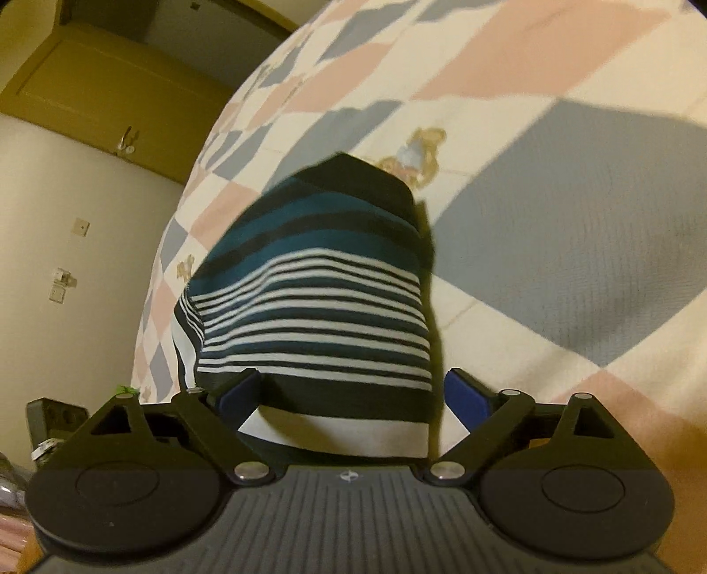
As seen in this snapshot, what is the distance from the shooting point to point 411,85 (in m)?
0.238

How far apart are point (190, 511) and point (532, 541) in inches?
2.20

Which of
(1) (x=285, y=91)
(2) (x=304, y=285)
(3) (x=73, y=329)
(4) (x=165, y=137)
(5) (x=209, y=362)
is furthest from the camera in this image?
(4) (x=165, y=137)

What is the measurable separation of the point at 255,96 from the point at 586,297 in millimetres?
838

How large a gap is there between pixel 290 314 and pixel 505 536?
0.132 metres

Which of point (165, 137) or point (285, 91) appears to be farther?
point (165, 137)

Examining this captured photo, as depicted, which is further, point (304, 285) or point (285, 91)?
point (285, 91)

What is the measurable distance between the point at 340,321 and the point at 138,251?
196.7 centimetres

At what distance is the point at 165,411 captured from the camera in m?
0.076

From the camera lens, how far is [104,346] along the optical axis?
1.454 metres

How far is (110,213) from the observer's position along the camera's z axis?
152.5 centimetres

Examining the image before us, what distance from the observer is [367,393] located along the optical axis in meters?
0.138

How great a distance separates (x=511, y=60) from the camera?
16.1 centimetres

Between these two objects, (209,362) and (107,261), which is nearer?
(209,362)

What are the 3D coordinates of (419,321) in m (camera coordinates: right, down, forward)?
(0.033, 0.012, 0.158)

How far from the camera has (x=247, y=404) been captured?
0.390 ft

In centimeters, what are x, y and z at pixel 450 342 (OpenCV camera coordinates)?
(4.8, 2.2, 15.5)

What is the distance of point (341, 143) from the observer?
0.951 feet

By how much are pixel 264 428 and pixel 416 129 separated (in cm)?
21.9

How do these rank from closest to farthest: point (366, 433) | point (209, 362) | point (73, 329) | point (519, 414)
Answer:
point (519, 414) → point (366, 433) → point (209, 362) → point (73, 329)

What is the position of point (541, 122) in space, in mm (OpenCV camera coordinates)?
(103, -95, 139)

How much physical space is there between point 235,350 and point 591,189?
20.5 cm

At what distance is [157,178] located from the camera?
173.4 centimetres
